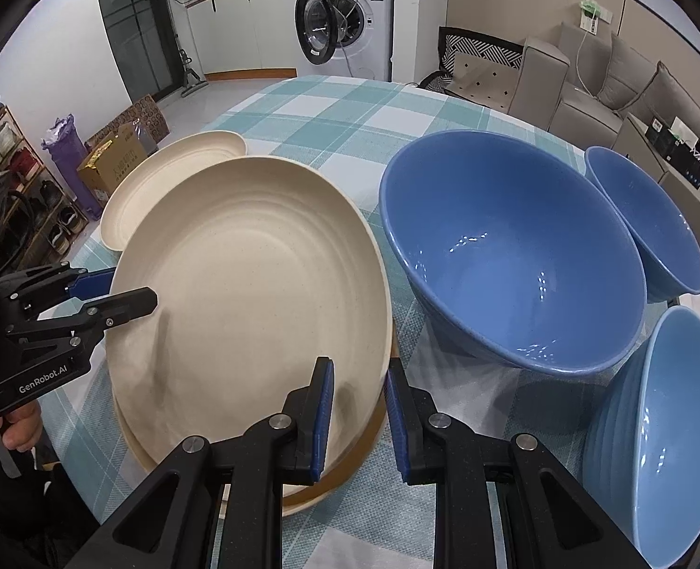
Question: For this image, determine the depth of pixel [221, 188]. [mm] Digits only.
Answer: 166

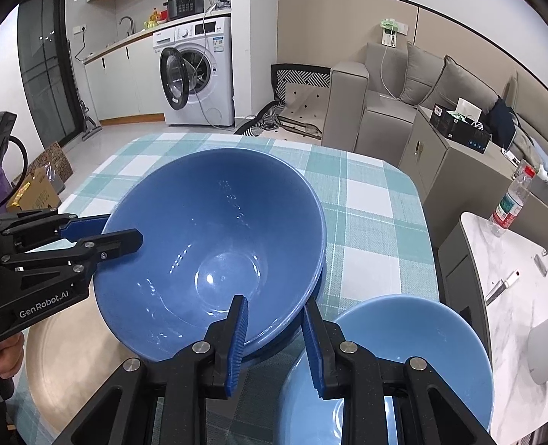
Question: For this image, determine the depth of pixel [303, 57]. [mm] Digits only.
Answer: 1540

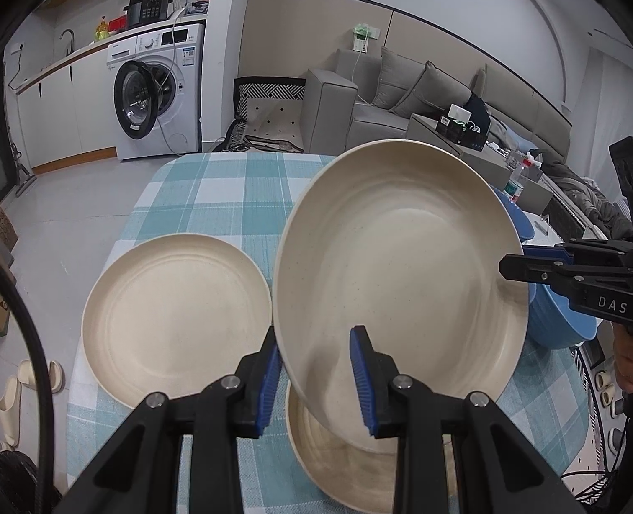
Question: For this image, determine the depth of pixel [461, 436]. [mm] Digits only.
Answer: 56

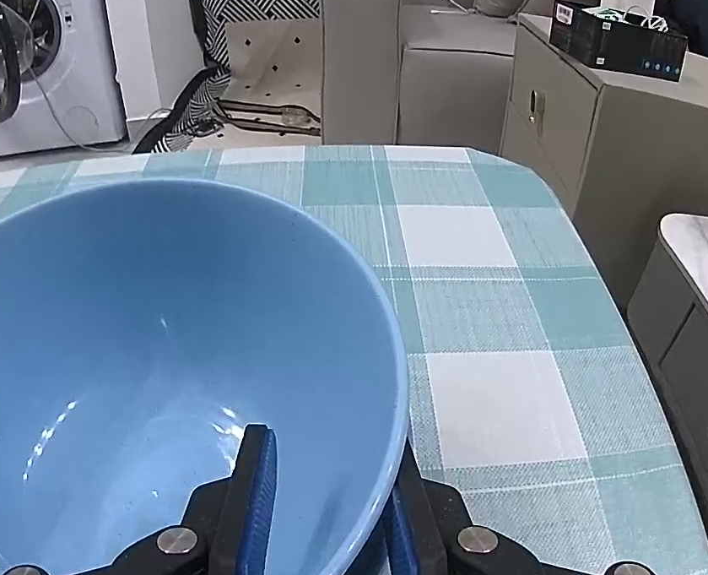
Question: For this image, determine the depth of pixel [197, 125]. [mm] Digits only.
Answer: 1575

